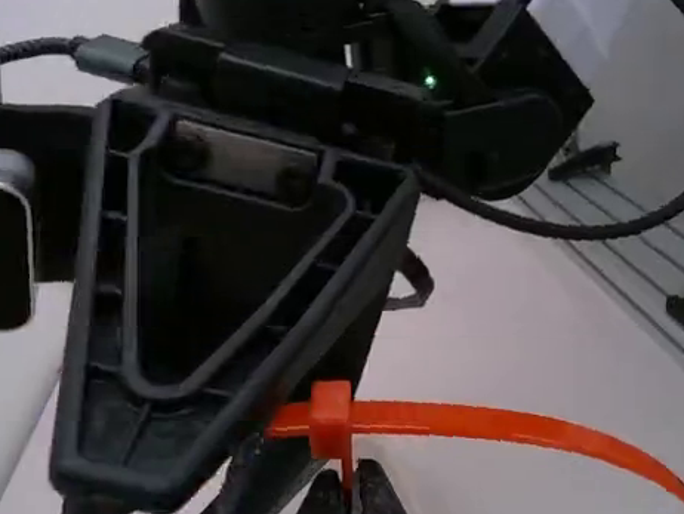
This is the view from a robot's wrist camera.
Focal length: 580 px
the spot at [2, 221] depth estimate	13 cm
the spot at [629, 114] depth estimate	90 cm
camera range to the spot at [237, 211]	12 cm
the spot at [437, 295] z-depth	72 cm
the spot at [173, 42] camera depth	13 cm
